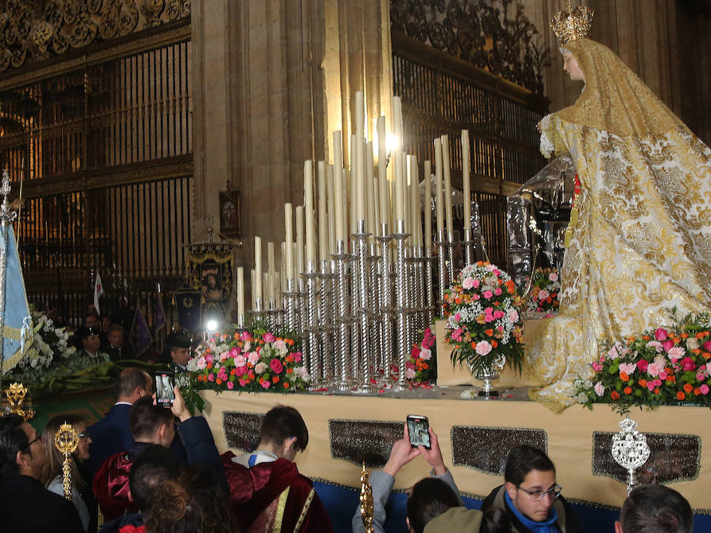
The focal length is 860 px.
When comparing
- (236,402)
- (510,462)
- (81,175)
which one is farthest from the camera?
(81,175)

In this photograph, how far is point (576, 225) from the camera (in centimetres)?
527

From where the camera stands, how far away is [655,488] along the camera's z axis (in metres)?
2.41

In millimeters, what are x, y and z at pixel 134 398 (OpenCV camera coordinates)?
(-1217, 727, 4646)

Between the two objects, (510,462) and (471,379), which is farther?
(471,379)

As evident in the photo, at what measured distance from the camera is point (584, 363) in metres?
4.78

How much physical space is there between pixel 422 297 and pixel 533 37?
10707 mm

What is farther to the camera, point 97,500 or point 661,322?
point 661,322

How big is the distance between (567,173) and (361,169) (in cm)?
142

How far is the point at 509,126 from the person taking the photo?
46.6ft

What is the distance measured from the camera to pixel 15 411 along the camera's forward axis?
528 centimetres

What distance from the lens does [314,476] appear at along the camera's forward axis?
5070mm

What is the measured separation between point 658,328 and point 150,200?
28.1ft

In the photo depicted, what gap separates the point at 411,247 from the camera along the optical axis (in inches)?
228

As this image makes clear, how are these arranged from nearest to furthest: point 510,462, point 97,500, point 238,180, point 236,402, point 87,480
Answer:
point 510,462, point 97,500, point 87,480, point 236,402, point 238,180

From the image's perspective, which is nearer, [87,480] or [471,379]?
[87,480]

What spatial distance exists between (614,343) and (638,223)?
28.9 inches

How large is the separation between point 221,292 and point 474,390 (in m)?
4.83

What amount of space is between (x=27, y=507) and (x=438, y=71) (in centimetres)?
1003

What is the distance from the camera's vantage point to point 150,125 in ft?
38.5

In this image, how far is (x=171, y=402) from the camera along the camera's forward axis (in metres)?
4.60

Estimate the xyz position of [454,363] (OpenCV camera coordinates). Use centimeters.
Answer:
(61, 60, 534)

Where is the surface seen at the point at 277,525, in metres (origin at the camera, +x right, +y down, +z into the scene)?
(-0.28, 0.93, 3.05)
